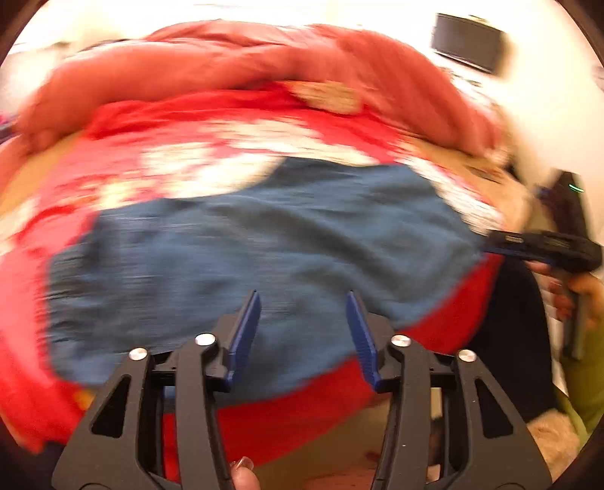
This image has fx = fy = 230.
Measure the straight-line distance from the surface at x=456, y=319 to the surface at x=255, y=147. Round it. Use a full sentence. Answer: Going straight from the surface at x=456, y=319 to the surface at x=255, y=147 covers 38 cm.
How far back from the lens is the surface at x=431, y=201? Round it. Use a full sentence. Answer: Along the camera's viewing axis, the surface at x=431, y=201 is 30 cm out.
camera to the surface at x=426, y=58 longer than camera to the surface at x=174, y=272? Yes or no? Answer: yes
